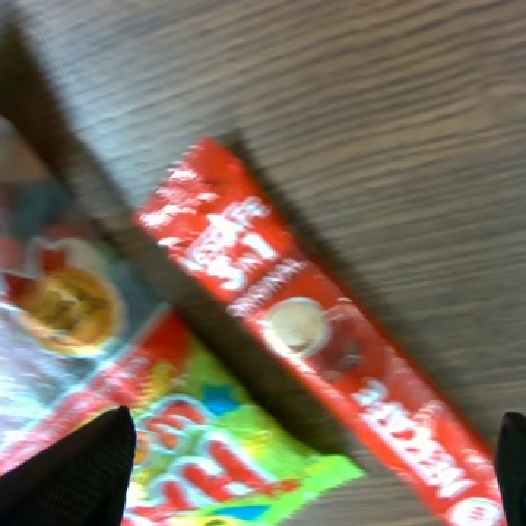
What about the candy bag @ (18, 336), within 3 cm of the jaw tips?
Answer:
Nope
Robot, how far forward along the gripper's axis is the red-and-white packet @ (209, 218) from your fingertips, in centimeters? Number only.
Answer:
5.1
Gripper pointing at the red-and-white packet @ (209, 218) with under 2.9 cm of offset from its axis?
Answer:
Nope
